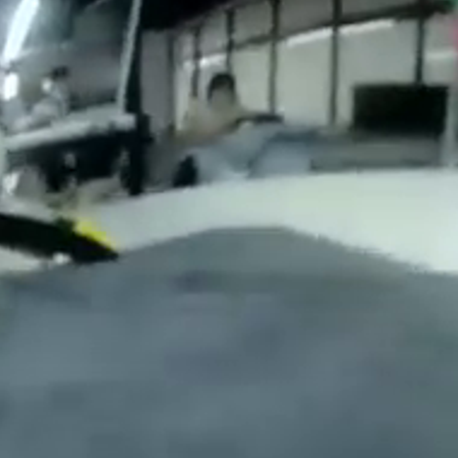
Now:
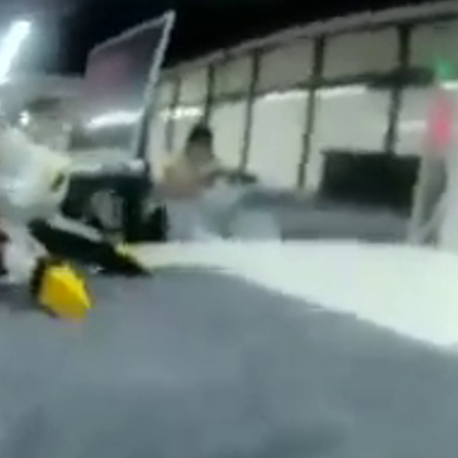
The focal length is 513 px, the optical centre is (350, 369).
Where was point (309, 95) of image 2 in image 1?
[334, 32]
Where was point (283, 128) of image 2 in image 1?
[309, 68]
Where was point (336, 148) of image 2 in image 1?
[365, 82]
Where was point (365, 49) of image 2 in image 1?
out of view
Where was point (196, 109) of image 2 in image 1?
[219, 57]
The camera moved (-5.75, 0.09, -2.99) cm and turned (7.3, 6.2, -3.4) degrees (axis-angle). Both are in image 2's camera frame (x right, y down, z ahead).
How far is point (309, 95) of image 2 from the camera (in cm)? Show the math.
Match in image 1: (334, 32)
Lens distortion: too large to triangulate
Depth by eye ≈ 428.3 cm
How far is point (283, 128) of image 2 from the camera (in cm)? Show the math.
Match in image 1: (309, 68)
Lens distortion: too large to triangulate
Depth by eye ≈ 458.0 cm
